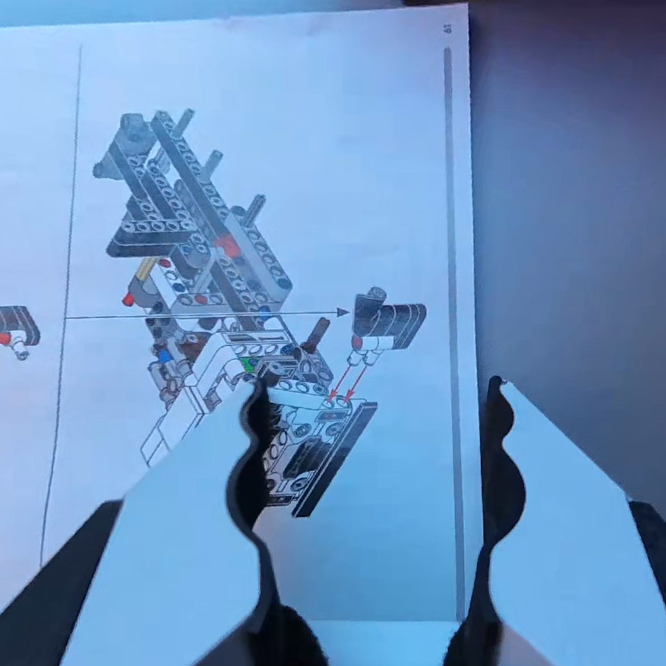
What depth would a depth sensor at the camera report for the surface at (222, 46)? Report lengths in inches.
Answer: 7.8 in
The surface at (530, 585) — depth? Report lengths in inches.
Answer: 2.7 in
At what distance from the camera does the surface at (87, 574) appear? Report lengths in inches.
Answer: 3.0 in
Kindly provide the distance between the surface at (249, 479) and the surface at (18, 638). Report lengths in inches.
Answer: 1.7 in
From where this photo was taken, how far away is the surface at (18, 638)? Report lengths in inches.
Answer: 2.6 in
If you measured straight from the surface at (340, 344) to the surface at (222, 46) with a ruler, what would you get? Report lengths in inches.
Answer: 4.3 in
Distance of the surface at (249, 479) from the lens? Report lengths in inches.
Answer: 3.9 in
